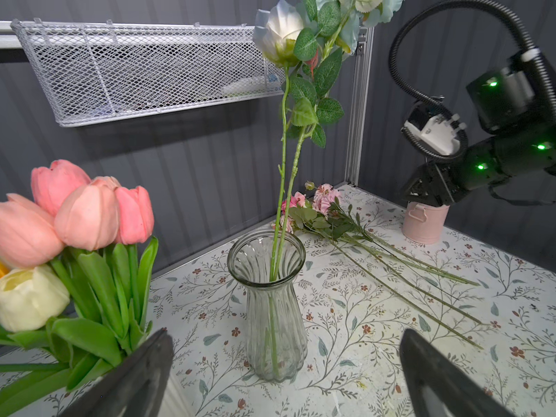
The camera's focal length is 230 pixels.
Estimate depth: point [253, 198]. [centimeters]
Around 69.6 centimeters
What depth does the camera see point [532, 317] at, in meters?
Around 0.420 meters
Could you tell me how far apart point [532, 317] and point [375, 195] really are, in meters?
Around 0.510 meters
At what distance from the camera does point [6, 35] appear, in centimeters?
Around 31.6 centimeters
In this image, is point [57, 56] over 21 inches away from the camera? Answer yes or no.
No
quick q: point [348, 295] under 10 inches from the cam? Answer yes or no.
No
